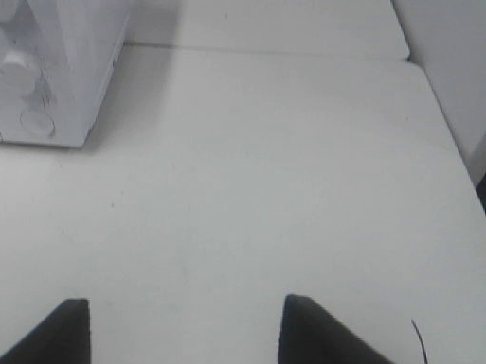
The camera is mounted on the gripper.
Operator: How far forward must the end effector still travel before its fingertips come level with the microwave seen at (15, 71)? I need it in millimetres.
Robot: 356
Operator: Is the microwave seen at (15, 71) to your left, gripper-wise? True or false?
Robot: True
Operator: In the gripper's own coordinates, how far up or down is the microwave seen at (15, 71) from its approach axis? I need it in millimetres. Positive means down.
Robot: -35
